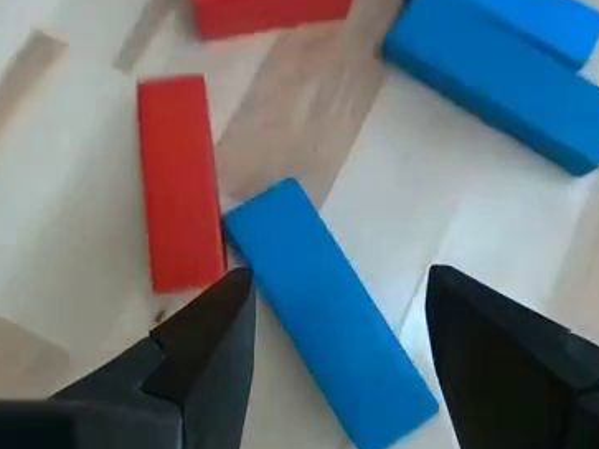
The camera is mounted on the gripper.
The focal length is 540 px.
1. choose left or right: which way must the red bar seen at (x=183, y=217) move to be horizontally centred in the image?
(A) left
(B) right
(B)
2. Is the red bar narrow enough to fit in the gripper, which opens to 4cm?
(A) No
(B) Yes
(B)
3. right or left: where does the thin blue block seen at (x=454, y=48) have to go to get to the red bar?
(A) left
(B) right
(A)
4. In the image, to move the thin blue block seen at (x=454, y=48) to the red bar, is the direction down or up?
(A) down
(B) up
(A)
